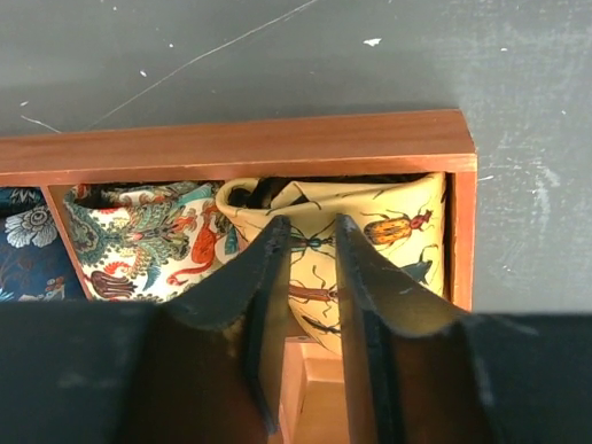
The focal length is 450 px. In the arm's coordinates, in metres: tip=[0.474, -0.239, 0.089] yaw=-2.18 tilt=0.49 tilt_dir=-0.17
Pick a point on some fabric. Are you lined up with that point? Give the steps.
Fabric: pixel (400, 215)
Going straight down, the gripper lands at: (312, 224)
Error right in the picture ≈ 0.028 m
Error up in the picture ≈ 0.004 m
Picture right, in the arm's axes = (cos(yaw), sin(yaw)) = (cos(-2.18), sin(-2.18)) = (-0.572, -0.820)
Picture up, in the arm's axes = (-sin(yaw), cos(yaw)) = (0.820, -0.572)
Move = error right * picture right + error up * picture up = 0.028 * (-0.572, -0.820) + 0.004 * (0.820, -0.572) = (-0.013, -0.025) m
Goal = tip + move = (0.474, -0.239) + (-0.013, -0.025) = (0.461, -0.264) m
Distance to move = sqrt((-0.013)^2 + (-0.025)^2) = 0.028 m
Lined up (within 0.02 m)? 0.028 >= 0.02, so no
